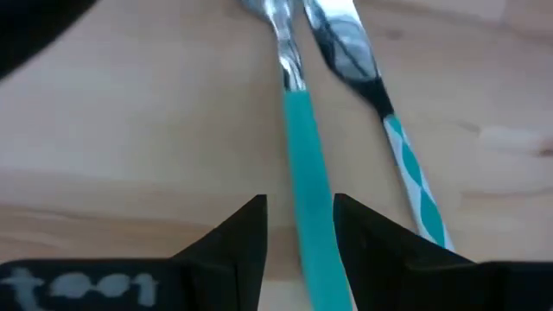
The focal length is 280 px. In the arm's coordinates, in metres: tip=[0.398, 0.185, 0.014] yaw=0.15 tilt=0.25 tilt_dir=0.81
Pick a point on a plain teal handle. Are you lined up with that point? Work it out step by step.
Plain teal handle: at (304, 207)
Spot straight below the gripper: (295, 195)
Error right in the picture: about 0.004 m
Error up in the picture: about -0.006 m
Picture right, in the arm's axes = (cos(yaw), sin(yaw)) = (cos(0.15), sin(0.15)) = (0.989, 0.149)
Picture up, in the arm's axes = (-sin(yaw), cos(yaw)) = (-0.149, 0.989)
Move = error right * picture right + error up * picture up = 0.004 * (0.989, 0.149) + (-0.006) * (-0.149, 0.989) = (0.005, -0.005) m
Target = tip + move = (0.398, 0.185) + (0.005, -0.005) = (0.403, 0.180) m
Length of the move = sqrt(0.005^2 + (-0.005)^2) = 0.007 m
Lined up (within 0.02 m)? 0.007 < 0.02, so yes
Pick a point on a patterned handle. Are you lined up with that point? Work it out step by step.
Patterned handle: at (415, 187)
Spot straight below the gripper: (295, 195)
Error right in the picture: about 0.062 m
Error up in the picture: about -0.001 m
Picture right, in the arm's axes = (cos(yaw), sin(yaw)) = (cos(0.15), sin(0.15)) = (0.989, 0.149)
Picture up, in the arm's axes = (-sin(yaw), cos(yaw)) = (-0.149, 0.989)
Move = error right * picture right + error up * picture up = 0.062 * (0.989, 0.149) + (-0.001) * (-0.149, 0.989) = (0.061, 0.008) m
Target = tip + move = (0.398, 0.185) + (0.061, 0.008) = (0.459, 0.193) m
Length of the move = sqrt(0.061^2 + 0.008^2) = 0.062 m
Lined up (within 0.02 m)? 0.062 >= 0.02, so no
